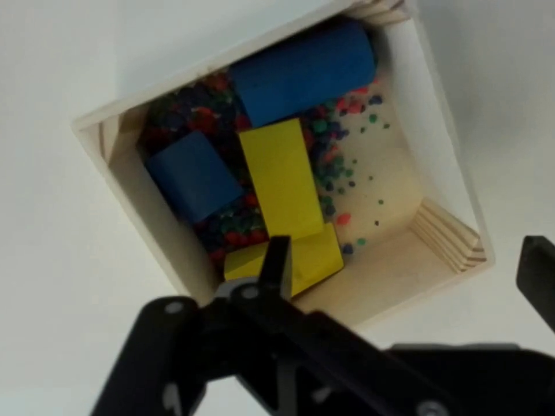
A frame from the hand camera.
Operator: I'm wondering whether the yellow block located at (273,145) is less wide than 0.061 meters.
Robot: yes
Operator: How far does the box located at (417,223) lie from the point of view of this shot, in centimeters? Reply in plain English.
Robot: The range from the camera to the box located at (417,223) is 23.6 centimeters.
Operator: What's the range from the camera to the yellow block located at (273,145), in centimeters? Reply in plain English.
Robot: The z-distance from the camera to the yellow block located at (273,145) is 19.8 centimeters.
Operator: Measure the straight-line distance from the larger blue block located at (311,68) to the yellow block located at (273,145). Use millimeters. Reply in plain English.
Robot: The distance of the larger blue block located at (311,68) from the yellow block located at (273,145) is about 39 millimeters.
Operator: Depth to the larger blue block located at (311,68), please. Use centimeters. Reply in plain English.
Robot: The distance between the lens and the larger blue block located at (311,68) is 18.1 centimeters.
